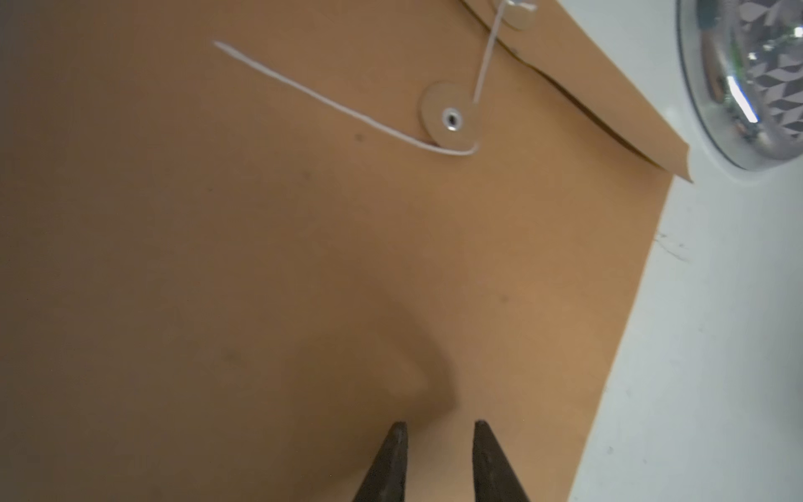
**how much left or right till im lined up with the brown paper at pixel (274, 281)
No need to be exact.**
left 5 centimetres

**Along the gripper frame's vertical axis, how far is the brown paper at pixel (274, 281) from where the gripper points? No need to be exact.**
up 4 centimetres

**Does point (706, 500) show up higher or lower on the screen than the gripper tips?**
lower

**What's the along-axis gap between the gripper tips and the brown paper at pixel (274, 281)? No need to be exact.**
2 centimetres

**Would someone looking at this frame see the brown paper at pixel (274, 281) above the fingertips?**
yes

